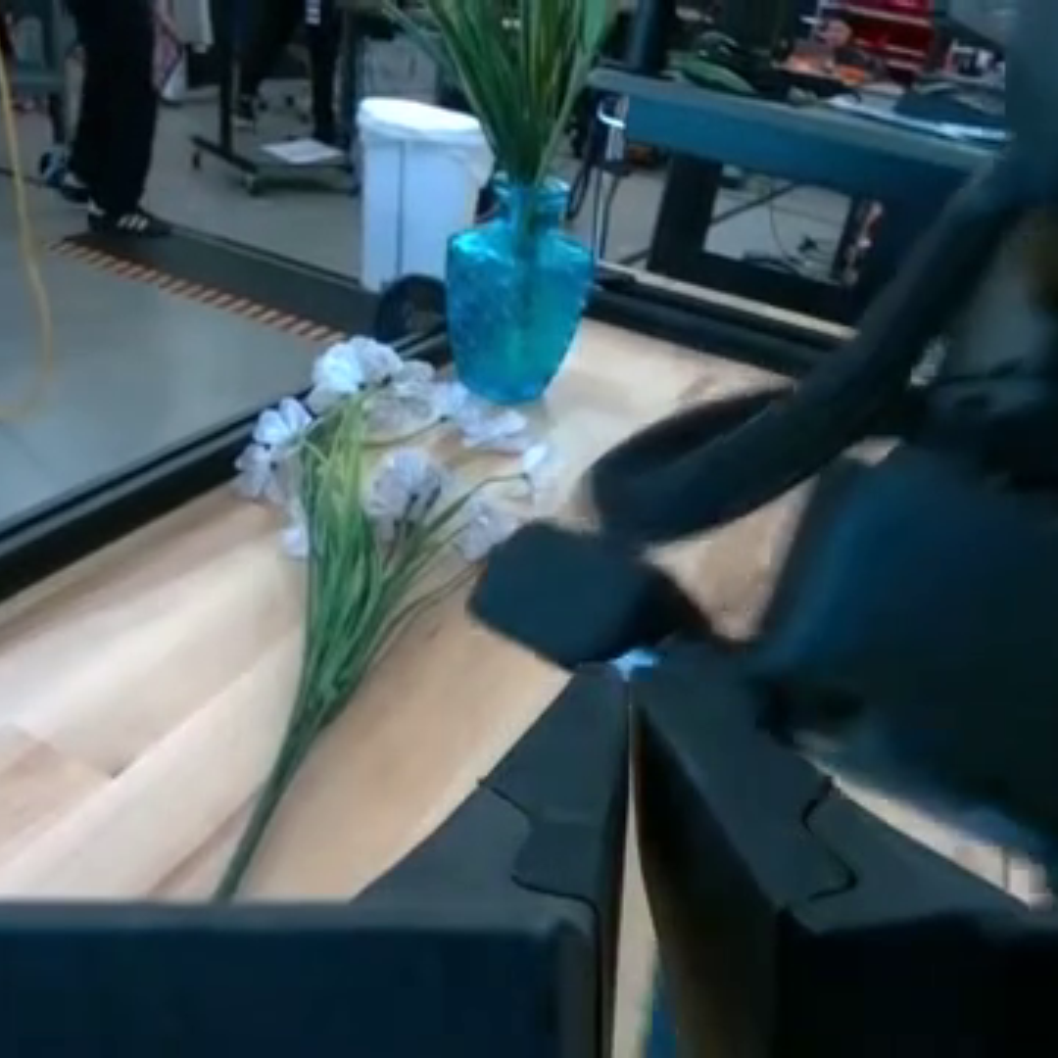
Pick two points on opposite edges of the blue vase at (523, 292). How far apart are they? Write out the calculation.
Actual size ≈ 8.3 cm
Endpoints: (448, 292), (589, 292)
Apparent size = 589 − 448 = 141 px
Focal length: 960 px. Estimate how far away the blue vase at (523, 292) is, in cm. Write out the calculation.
Distance = focal length × actual size / apparent size = 960 × 8.3 / 141 = 56.5 cm
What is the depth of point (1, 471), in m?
2.033
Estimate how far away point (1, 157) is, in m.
3.921
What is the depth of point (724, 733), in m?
0.085
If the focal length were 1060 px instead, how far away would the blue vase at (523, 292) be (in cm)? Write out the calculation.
Distance = focal length × actual size / apparent size = 1060 × 8.3 / 141 = 62.4 cm
